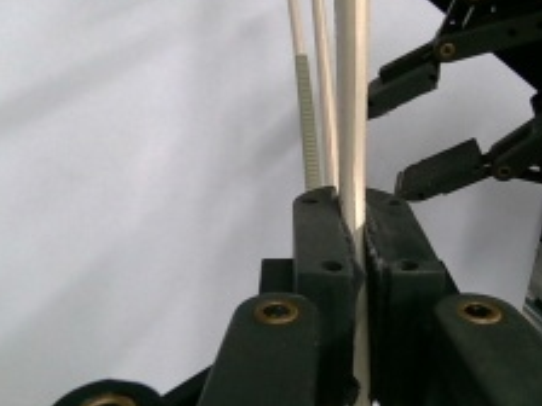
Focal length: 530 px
* **lens-to-point [487, 375] distance:** 0.060m
* **which farther point [231, 378] vs point [231, 240]:** Point [231, 240]
* **which nearer point [107, 228] vs point [506, 281]:** Point [107, 228]
